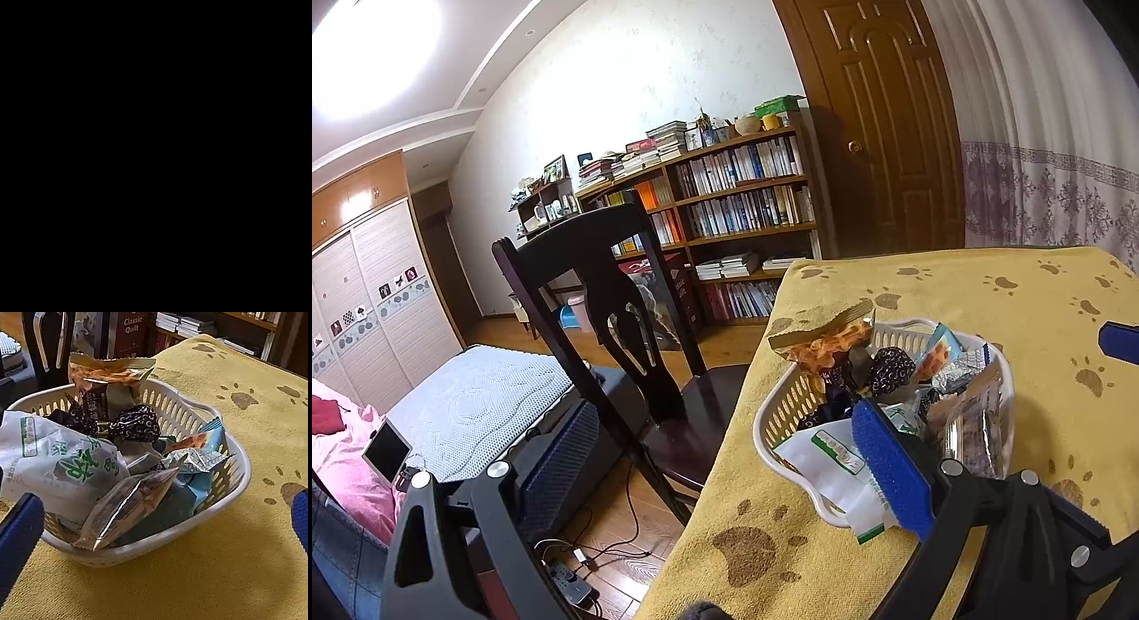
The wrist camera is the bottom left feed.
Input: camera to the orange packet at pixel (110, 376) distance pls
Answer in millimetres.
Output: 241 mm
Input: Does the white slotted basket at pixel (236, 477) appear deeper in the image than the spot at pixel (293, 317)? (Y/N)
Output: N
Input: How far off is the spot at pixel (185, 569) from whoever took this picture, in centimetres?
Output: 23.7 cm
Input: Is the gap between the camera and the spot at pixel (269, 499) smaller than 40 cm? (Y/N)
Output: Y
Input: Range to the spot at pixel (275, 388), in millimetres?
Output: 467 mm
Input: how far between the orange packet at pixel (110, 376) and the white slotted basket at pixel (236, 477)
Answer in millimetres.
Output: 127 mm
